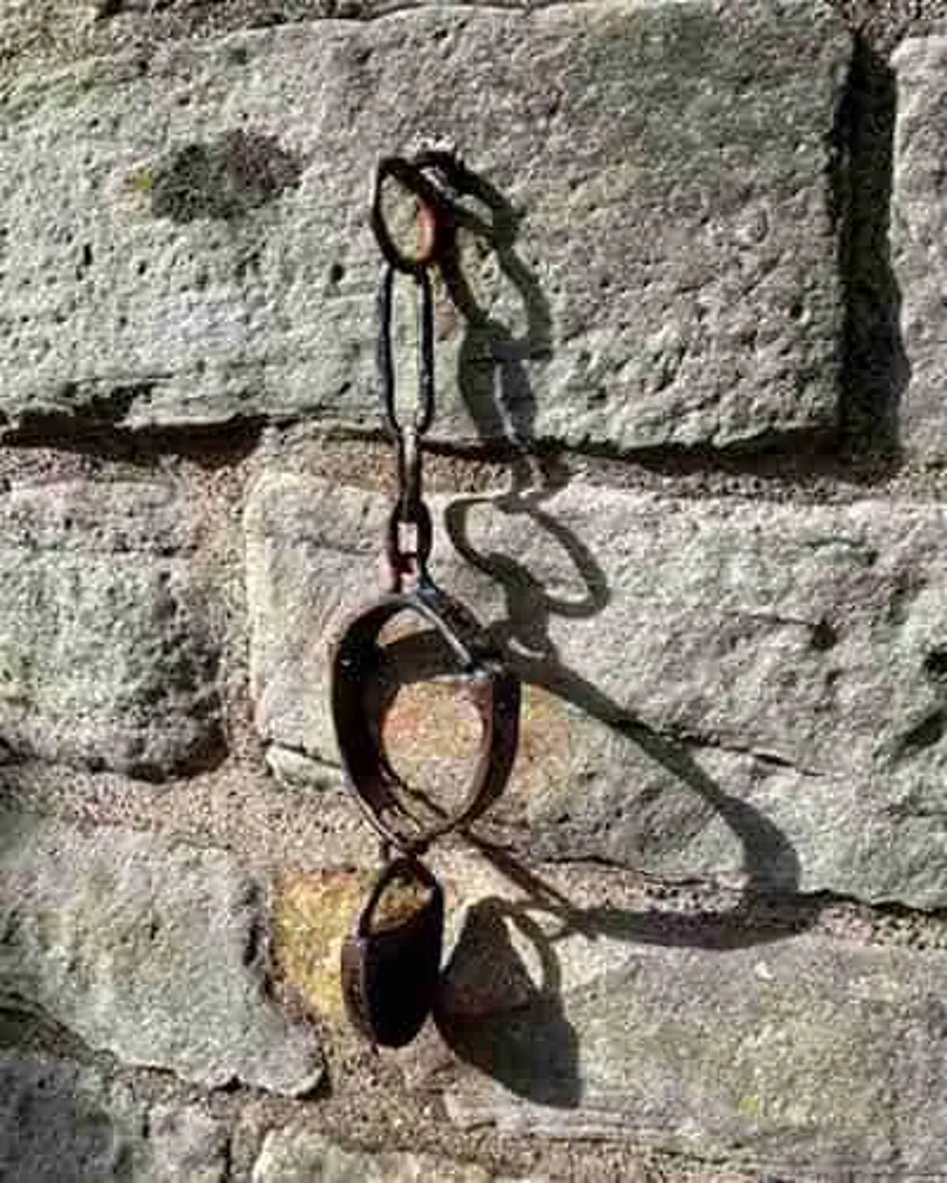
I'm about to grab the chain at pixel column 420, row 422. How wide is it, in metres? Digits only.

0.03

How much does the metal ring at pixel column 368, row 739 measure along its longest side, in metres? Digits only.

0.15

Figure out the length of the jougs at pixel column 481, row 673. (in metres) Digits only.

0.49

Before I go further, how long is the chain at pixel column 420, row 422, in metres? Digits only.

0.24

